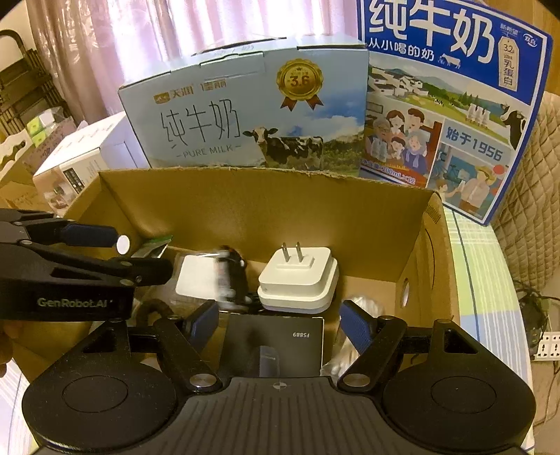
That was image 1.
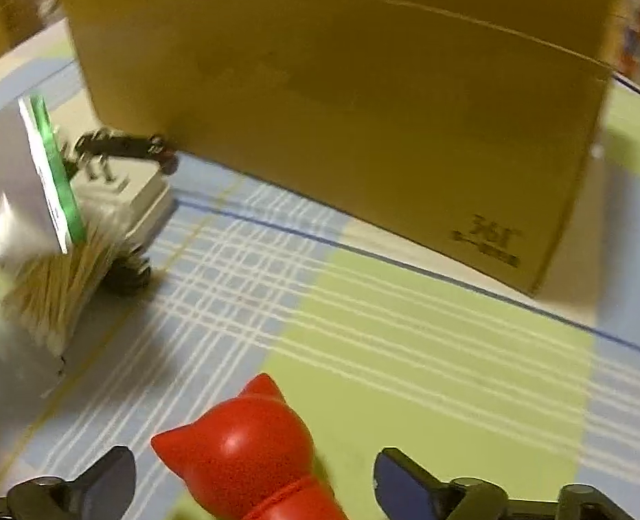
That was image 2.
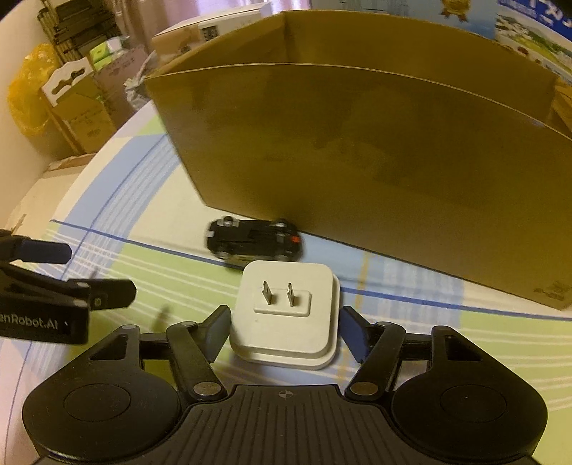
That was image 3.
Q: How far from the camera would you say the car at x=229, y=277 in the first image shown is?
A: About 250 mm.
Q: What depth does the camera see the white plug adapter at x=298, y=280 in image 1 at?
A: Approximately 207 mm.
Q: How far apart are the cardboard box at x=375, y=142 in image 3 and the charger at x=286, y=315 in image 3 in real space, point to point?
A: 91 mm or so.
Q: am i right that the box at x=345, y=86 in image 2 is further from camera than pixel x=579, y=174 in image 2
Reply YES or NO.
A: YES
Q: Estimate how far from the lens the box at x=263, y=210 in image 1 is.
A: About 219 mm.
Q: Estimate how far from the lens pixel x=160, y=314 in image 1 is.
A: 217 mm, roughly.
